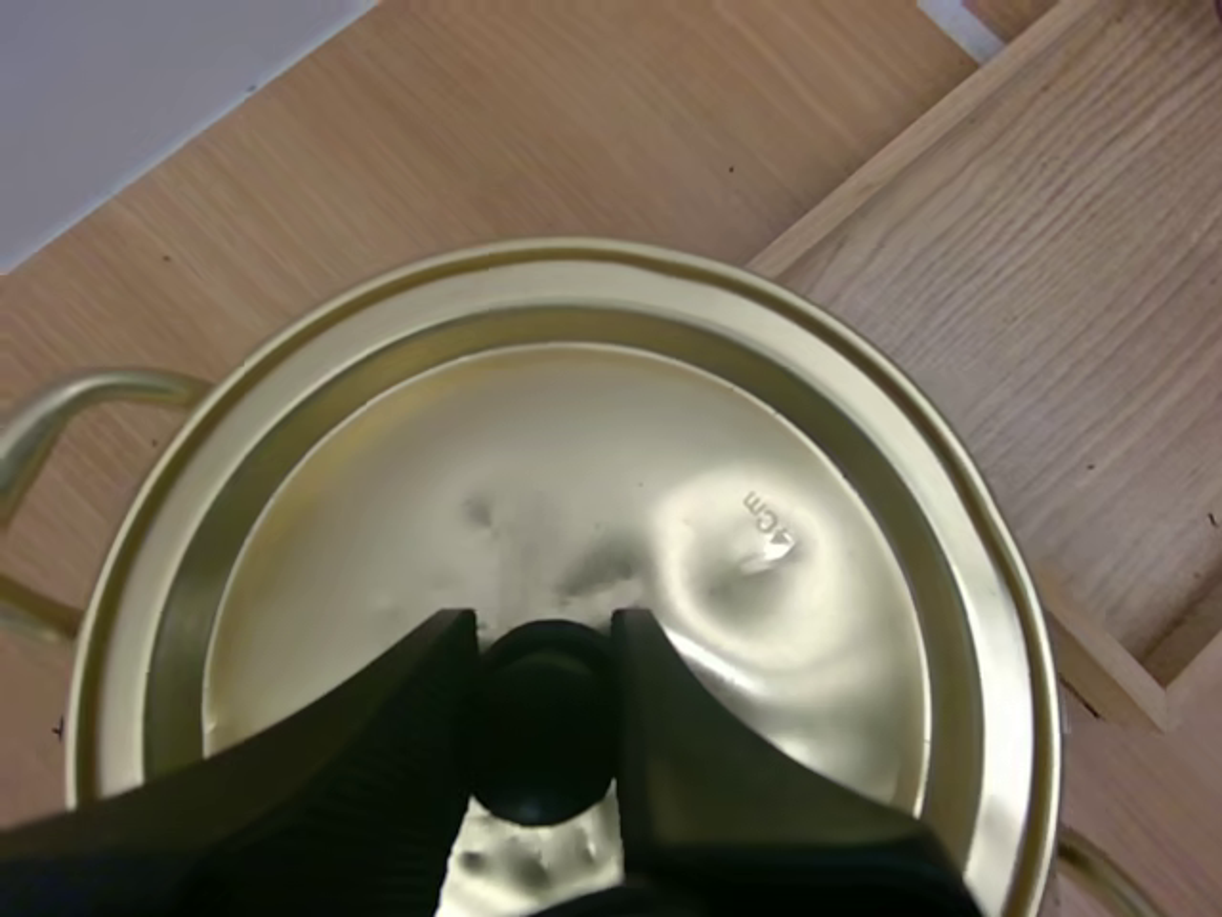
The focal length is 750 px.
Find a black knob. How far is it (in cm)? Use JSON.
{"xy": [545, 734], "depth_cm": 11.6}
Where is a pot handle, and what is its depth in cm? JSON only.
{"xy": [58, 409], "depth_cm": 12.2}
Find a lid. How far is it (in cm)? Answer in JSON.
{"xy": [575, 461], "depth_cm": 14.1}
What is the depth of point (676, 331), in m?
0.139
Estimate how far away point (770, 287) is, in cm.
13.7
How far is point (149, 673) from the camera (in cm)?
13.1
